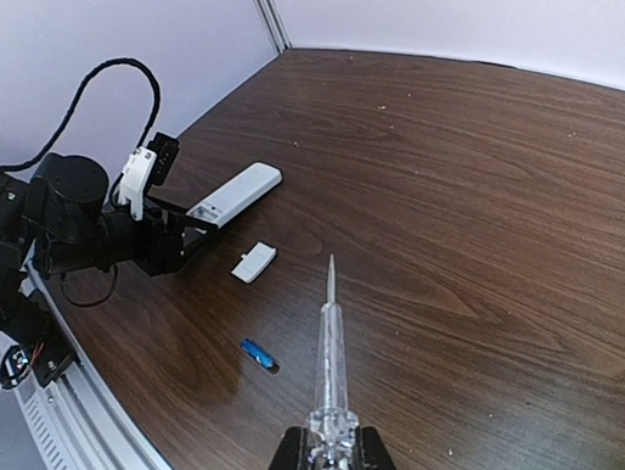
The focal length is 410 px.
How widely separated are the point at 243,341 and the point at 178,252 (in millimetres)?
121

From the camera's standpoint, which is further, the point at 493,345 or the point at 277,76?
the point at 277,76

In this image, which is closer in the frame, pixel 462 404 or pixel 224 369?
pixel 462 404

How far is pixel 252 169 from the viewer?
1.810 feet

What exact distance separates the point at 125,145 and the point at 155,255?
0.415m

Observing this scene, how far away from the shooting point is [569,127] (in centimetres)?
44.6

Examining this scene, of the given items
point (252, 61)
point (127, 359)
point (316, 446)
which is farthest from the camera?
point (252, 61)

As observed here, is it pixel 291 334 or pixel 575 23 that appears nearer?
pixel 291 334

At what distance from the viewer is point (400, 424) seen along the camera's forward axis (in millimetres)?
299

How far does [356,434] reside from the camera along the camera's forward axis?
8.6 cm

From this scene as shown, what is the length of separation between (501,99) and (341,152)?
0.245 metres

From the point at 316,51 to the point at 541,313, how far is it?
69.5 cm

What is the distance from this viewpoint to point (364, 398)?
1.058ft

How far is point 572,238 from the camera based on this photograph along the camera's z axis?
35.0 cm

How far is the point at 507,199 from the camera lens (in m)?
0.408

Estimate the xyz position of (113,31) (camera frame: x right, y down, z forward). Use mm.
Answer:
(-364, -366, 627)

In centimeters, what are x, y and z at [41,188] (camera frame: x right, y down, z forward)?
(-23.7, -3.9, 30.6)

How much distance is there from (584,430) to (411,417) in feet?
0.457

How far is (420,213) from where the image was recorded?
0.435 m

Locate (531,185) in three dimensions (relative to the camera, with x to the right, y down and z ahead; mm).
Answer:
(241, -53, 408)

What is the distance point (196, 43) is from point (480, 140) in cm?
60.1

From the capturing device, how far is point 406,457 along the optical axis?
0.280 meters

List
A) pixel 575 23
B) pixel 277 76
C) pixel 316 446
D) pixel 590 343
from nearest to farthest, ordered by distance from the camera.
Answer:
1. pixel 316 446
2. pixel 590 343
3. pixel 575 23
4. pixel 277 76
